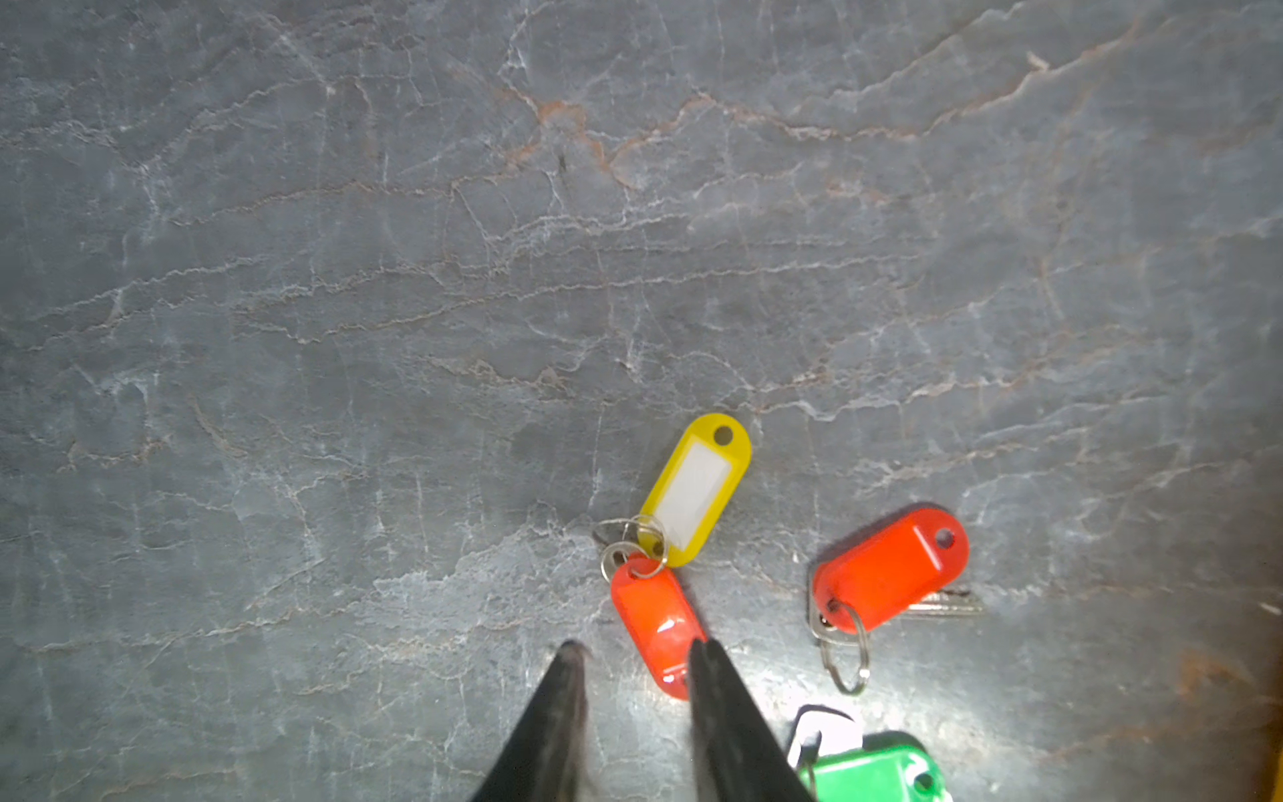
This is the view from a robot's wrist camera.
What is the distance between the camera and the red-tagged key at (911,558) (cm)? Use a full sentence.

In camera coordinates, the red-tagged key at (911,558) has a depth of 13.8 cm.

